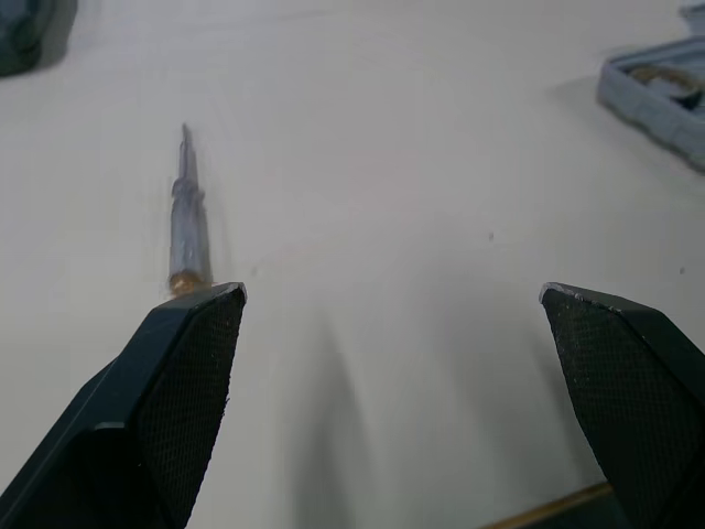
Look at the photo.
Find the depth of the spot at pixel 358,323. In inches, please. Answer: Its depth is about 6.5 inches.
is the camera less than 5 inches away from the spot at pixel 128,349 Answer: Yes
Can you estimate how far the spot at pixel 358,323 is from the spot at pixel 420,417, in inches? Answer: It comes to 1.6 inches.
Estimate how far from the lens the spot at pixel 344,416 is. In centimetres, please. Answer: Depth: 14.4 centimetres.
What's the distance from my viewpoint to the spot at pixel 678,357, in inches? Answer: Roughly 2.5 inches from the viewpoint.
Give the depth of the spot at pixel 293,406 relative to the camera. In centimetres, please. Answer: Depth: 14.5 centimetres.
